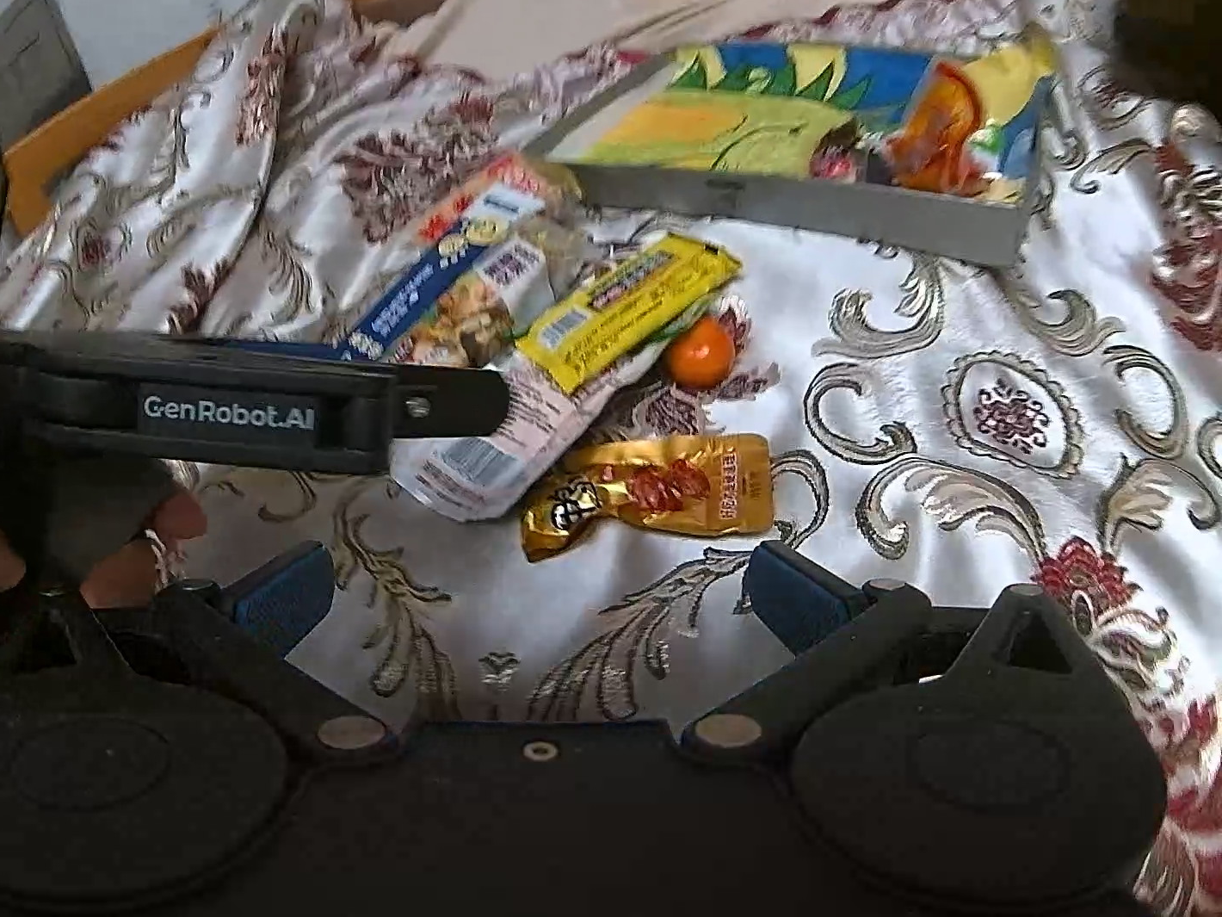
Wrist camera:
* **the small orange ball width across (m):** 0.035
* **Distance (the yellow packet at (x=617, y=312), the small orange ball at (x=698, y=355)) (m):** 0.044
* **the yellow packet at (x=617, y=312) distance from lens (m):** 0.302
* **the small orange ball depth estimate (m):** 0.286
